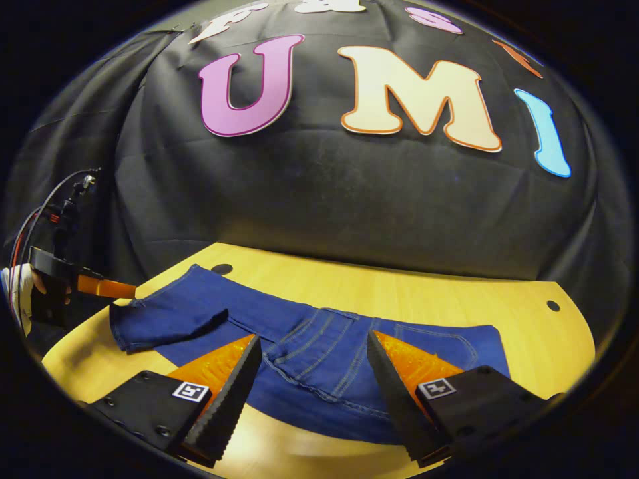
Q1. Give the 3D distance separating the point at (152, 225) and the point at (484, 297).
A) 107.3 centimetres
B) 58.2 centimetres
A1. A

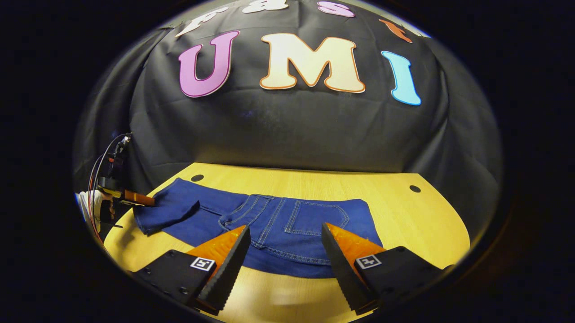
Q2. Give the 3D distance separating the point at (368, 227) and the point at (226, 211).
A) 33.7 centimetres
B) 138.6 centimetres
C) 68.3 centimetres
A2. A

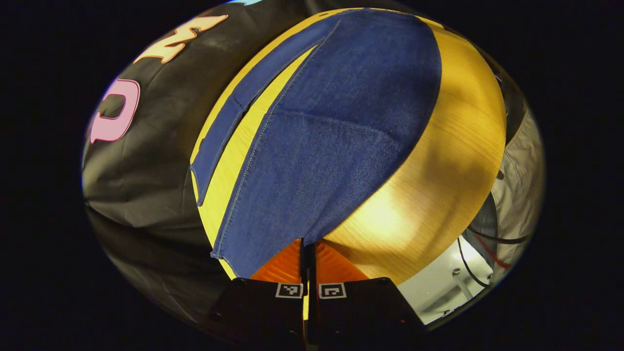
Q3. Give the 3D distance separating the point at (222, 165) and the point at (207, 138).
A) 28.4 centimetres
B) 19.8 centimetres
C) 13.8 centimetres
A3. B

